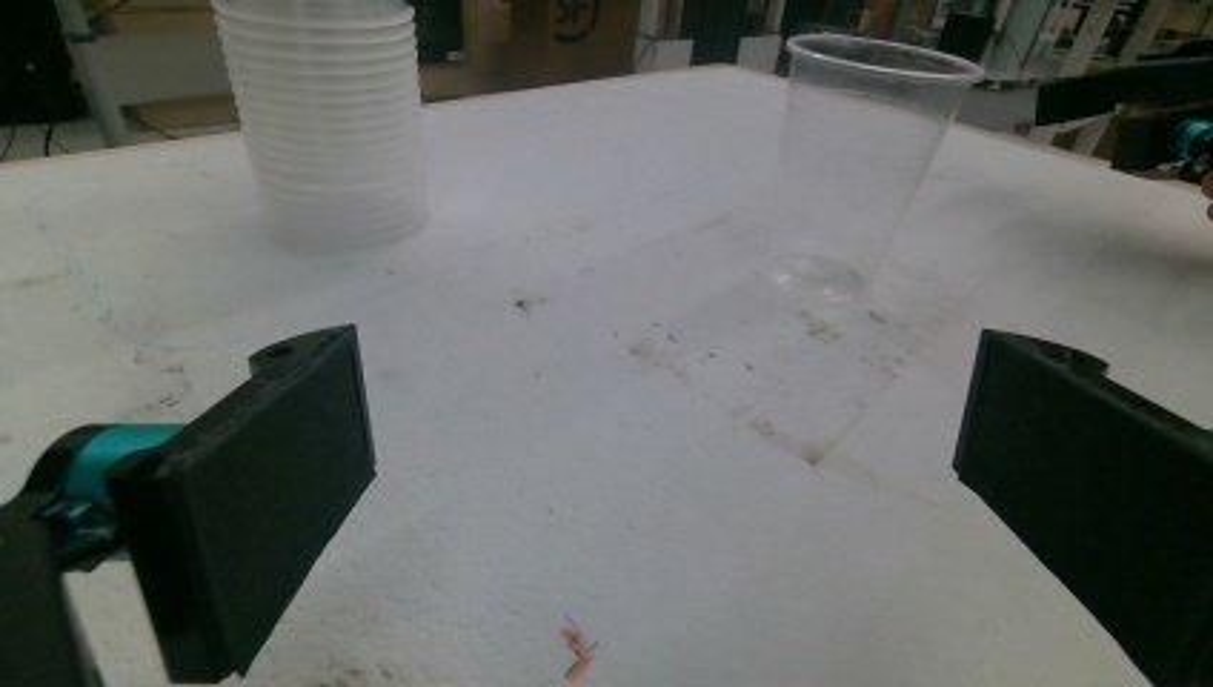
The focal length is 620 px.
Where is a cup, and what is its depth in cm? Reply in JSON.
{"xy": [873, 90], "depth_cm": 21.1}
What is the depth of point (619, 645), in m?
0.134
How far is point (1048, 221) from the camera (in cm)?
37.5
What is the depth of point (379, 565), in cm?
14.4
